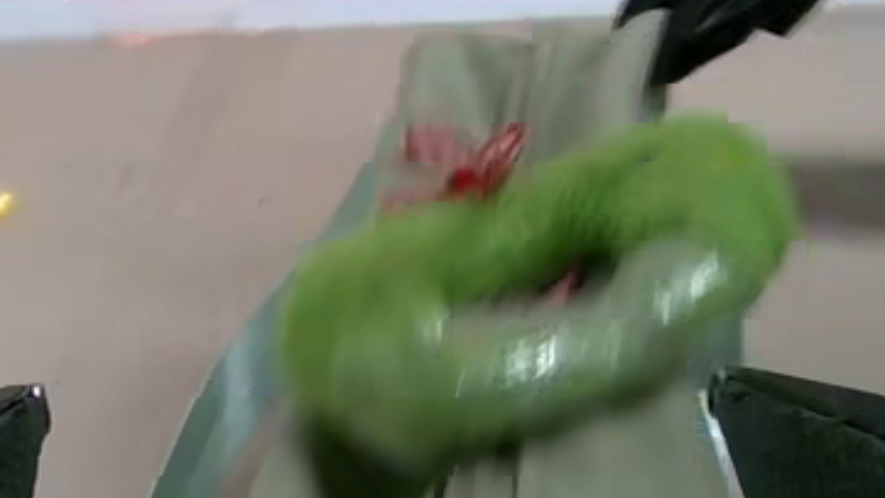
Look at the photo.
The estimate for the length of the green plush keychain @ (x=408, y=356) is 84 millimeters.
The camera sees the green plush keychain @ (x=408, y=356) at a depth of 139 millimeters.
